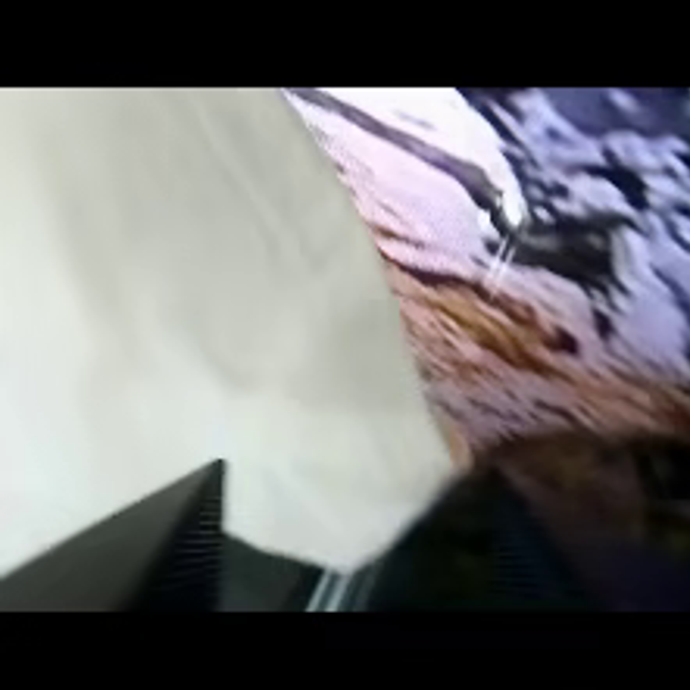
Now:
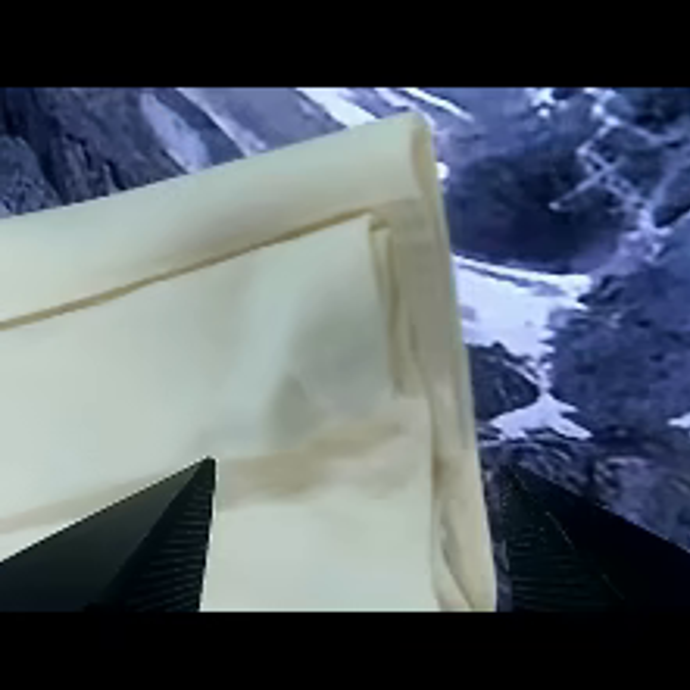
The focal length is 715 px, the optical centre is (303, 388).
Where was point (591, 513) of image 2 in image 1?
on the gripper
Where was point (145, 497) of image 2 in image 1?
on the gripper
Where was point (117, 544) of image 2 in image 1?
on the gripper
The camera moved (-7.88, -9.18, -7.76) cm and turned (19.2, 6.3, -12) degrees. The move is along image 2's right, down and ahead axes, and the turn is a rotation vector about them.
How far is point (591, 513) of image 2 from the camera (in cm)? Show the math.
Match in image 1: it moves with the camera, so can't triangulate
Depth ≈ 14.2 cm
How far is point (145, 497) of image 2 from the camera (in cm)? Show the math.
Match in image 1: it moves with the camera, so can't triangulate
Depth ≈ 15.0 cm
